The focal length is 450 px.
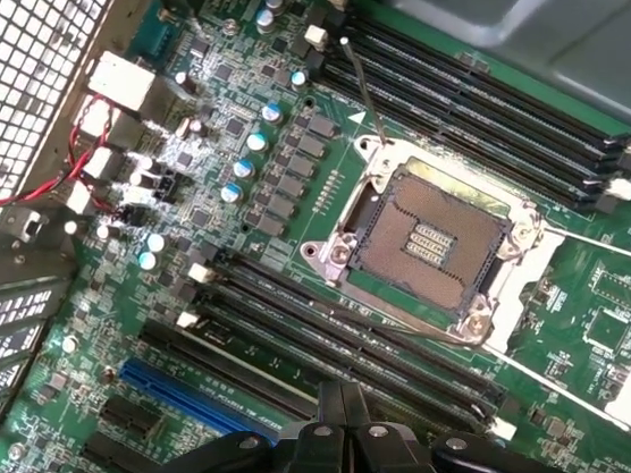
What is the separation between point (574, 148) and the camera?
0.205m

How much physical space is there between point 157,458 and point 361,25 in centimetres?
22.8

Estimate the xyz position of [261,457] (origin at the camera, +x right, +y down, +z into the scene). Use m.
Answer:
(-0.012, 0.047, 0.096)

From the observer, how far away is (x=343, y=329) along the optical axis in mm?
212

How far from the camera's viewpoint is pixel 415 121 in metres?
0.206

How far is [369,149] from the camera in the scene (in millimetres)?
212

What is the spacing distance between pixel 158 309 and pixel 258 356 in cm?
5.4

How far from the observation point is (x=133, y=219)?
0.662 ft

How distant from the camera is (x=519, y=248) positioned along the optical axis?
20.6 centimetres

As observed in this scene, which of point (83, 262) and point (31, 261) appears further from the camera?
point (83, 262)

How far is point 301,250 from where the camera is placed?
21.1 cm

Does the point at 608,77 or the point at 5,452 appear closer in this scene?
the point at 608,77

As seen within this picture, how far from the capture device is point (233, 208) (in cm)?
21.3

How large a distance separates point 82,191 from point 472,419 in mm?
206

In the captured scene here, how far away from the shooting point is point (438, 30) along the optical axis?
8.24 inches

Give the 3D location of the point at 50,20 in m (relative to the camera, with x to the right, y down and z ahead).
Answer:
(-0.093, -0.076, 0.151)

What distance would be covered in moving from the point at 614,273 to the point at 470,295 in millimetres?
69

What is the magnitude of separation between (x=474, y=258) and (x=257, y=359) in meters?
0.111

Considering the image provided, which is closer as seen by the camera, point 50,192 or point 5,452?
point 50,192

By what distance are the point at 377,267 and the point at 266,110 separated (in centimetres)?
8.9

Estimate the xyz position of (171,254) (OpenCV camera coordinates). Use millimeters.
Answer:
(-69, 9, 213)
